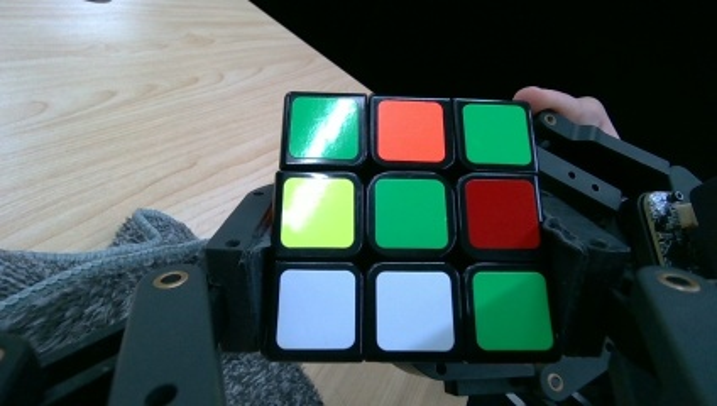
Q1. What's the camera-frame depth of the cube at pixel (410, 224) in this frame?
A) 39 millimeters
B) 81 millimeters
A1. B

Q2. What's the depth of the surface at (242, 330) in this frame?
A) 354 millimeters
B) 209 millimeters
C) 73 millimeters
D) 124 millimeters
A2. C

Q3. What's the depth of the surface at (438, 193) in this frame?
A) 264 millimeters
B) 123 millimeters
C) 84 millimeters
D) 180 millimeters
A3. C

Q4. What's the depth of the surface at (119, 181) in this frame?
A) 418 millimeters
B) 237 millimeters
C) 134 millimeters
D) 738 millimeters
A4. B

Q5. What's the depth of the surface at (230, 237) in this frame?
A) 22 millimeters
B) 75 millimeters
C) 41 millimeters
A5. B

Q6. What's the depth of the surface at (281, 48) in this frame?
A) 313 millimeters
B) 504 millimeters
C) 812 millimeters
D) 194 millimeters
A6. B

